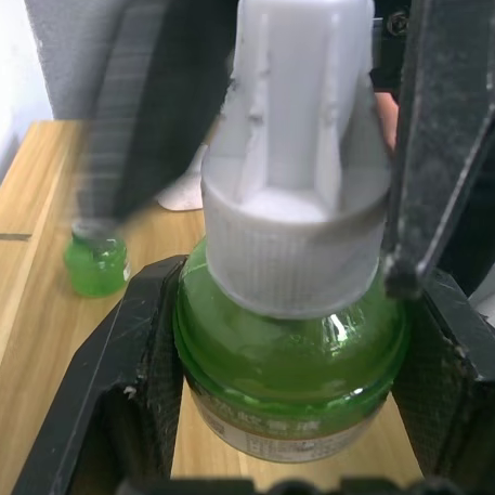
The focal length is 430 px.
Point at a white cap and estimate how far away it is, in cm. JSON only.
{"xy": [296, 168], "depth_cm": 5.3}
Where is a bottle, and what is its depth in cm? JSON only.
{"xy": [291, 339], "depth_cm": 6.2}
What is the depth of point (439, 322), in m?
0.066
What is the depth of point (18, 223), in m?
0.348
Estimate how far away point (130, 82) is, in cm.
6.1
